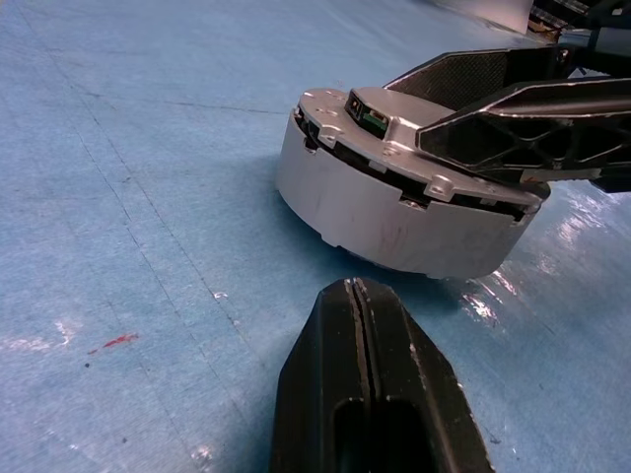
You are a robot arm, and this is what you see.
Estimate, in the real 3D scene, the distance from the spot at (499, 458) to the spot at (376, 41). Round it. 37 cm
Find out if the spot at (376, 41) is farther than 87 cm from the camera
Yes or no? no
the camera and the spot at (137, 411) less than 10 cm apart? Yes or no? yes
